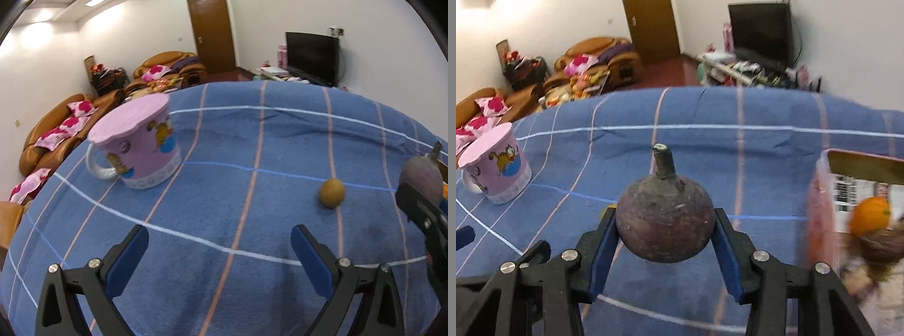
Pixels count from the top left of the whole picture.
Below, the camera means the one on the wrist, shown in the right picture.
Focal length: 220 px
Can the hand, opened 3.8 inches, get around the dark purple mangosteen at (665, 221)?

yes

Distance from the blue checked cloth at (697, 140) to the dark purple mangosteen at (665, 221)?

About 5.5 inches, straight-line.

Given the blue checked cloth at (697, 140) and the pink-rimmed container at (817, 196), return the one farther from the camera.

The blue checked cloth, by depth.

